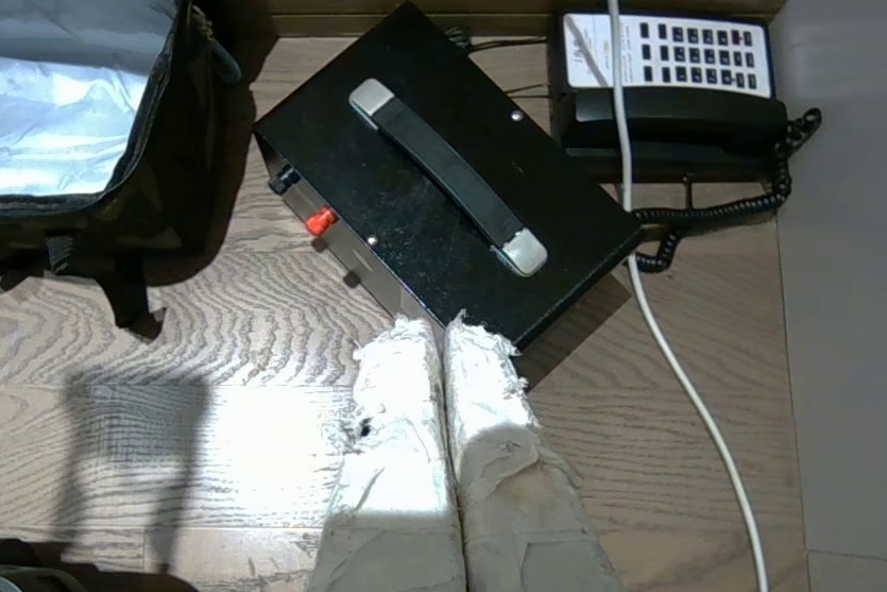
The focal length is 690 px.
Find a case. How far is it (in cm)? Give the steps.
Location: (376, 213)
Edge pixels: (323, 68), (560, 315)
Span in pixels = √((560 − 323)² + (315 − 68)²) = 342 px
Real span ≈ 27.6 cm
Depth = focal length × real span ÷ span in pixels = 690 × 27.6 ÷ 342 = 55.7 cm
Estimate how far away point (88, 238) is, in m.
0.565
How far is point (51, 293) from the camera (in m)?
0.674
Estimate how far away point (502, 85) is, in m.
0.709
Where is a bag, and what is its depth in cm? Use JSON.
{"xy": [164, 203], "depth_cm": 57.2}
